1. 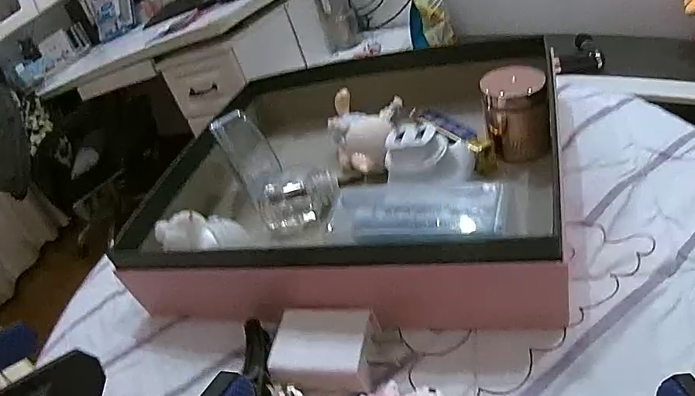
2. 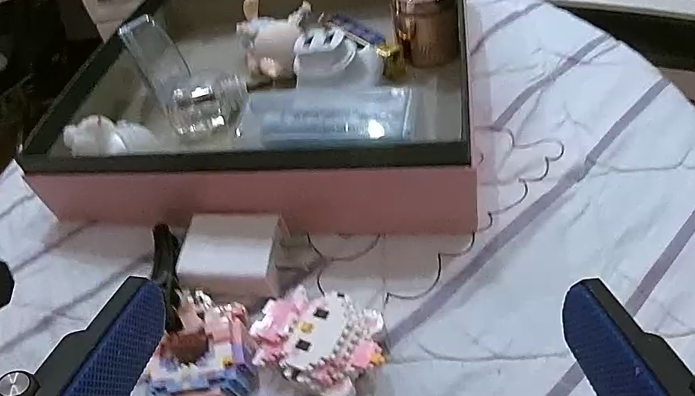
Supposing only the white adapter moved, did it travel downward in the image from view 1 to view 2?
no

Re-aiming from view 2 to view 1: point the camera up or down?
up

